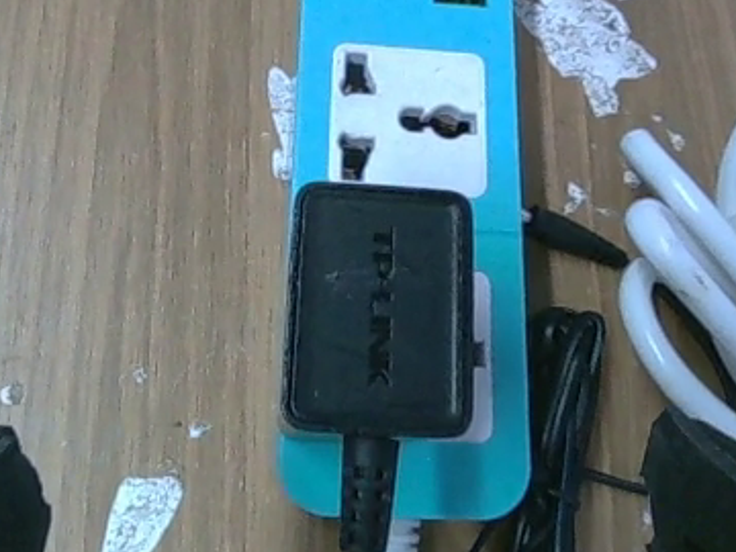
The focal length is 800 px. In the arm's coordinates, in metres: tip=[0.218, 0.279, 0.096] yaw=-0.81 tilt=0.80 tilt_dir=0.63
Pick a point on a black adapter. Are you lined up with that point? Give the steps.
Black adapter: pixel (381, 279)
Going straight down, the gripper lands at: (333, 470)
Gap right in the image ≈ 0.006 m
Gap up in the image ≈ 0.026 m
Image right, in the arm's axes = (cos(yaw), sin(yaw)) = (cos(-0.81), sin(-0.81)) = (0.689, -0.724)
Image up, in the arm's axes = (-sin(yaw), cos(yaw)) = (0.724, 0.689)
Move = gap right * image right + gap up * image up = 0.006 * (0.689, -0.724) + 0.026 * (0.724, 0.689) = (0.023, 0.014) m
Target = tip + move = (0.218, 0.279) + (0.023, 0.014) = (0.241, 0.293) m
Distance to move = sqrt(0.023^2 + 0.014^2) = 0.027 m
Lined up (within 0.02 m)? 0.027 >= 0.02, so no
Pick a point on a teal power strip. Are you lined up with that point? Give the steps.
Teal power strip: pixel (407, 80)
Going straight down, the gripper lands at: (333, 470)
Gap right in the image ≈ 0.022 m
Gap up in the image ≈ 0.081 m
Image right, in the arm's axes = (cos(yaw), sin(yaw)) = (cos(-0.81), sin(-0.81)) = (0.689, -0.724)
Image up, in the arm's axes = (-sin(yaw), cos(yaw)) = (0.724, 0.689)
Move = gap right * image right + gap up * image up = 0.022 * (0.689, -0.724) + 0.081 * (0.724, 0.689) = (0.074, 0.040) m
Target = tip + move = (0.218, 0.279) + (0.074, 0.040) = (0.292, 0.319) m
Distance to move = sqrt(0.074^2 + 0.040^2) = 0.084 m
Lined up (within 0.02 m)? 0.084 >= 0.02, so no
